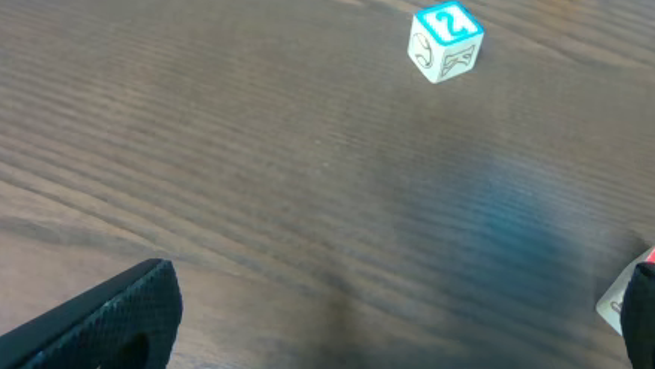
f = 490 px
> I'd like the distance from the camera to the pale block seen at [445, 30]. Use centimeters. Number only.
26.0
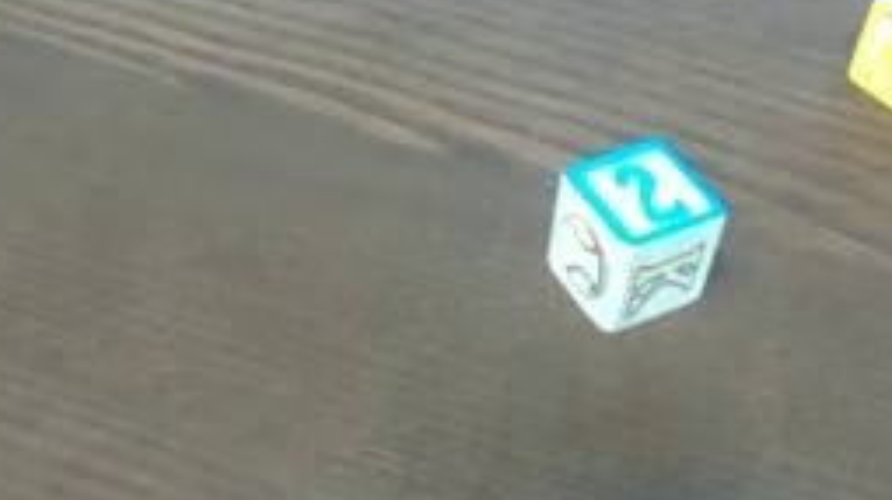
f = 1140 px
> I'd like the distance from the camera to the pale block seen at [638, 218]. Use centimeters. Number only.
25.8
